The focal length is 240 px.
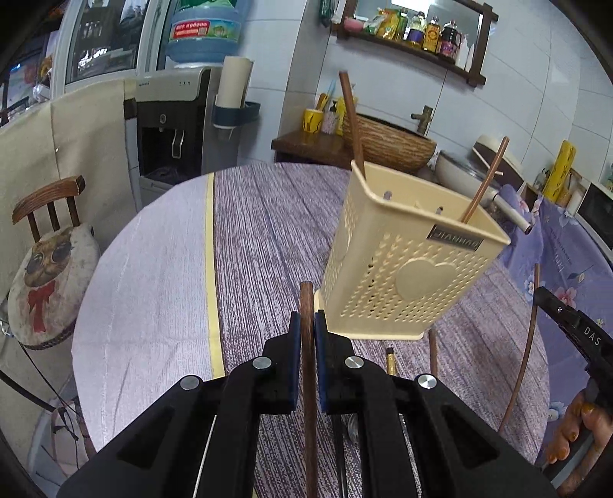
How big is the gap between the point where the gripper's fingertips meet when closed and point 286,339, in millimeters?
41

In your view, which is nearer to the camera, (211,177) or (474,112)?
(211,177)

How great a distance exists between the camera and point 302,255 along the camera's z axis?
0.314 meters

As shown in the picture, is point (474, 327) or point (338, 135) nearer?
point (474, 327)

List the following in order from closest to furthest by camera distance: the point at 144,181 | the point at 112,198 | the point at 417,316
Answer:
the point at 417,316
the point at 112,198
the point at 144,181

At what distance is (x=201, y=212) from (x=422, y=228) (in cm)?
31.1

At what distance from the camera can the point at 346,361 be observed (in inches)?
2.90

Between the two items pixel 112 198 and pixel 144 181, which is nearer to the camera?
pixel 112 198

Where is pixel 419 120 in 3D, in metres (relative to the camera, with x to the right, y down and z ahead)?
(0.538, -0.656, 0.898)

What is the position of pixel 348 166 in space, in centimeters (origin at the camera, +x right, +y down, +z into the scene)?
(13.8, -30.3, 73.8)

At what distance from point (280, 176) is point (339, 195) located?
0.136m

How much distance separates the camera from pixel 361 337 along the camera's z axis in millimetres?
232

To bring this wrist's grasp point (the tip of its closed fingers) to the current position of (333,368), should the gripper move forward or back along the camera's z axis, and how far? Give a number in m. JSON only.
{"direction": "back", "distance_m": 0.057}

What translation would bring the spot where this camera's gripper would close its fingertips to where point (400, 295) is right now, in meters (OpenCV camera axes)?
(0.079, -0.002, 0.056)

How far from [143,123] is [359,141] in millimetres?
838

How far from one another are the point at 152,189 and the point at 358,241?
2.913 feet

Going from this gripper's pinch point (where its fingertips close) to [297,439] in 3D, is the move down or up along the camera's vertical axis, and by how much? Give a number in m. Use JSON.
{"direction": "down", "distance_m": 0.112}

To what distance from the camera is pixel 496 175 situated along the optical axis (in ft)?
2.137

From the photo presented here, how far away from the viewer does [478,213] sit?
18.6 centimetres

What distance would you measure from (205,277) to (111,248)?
15.9 centimetres

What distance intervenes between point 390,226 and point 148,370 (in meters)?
0.228

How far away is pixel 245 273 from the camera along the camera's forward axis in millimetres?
270

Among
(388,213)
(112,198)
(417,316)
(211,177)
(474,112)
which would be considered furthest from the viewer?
(474,112)

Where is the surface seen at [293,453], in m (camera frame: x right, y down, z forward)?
(-0.011, 0.154, 0.137)

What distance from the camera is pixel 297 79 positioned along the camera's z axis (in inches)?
28.32

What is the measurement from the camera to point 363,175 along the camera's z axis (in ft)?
0.563

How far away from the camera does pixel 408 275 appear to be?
16.7cm
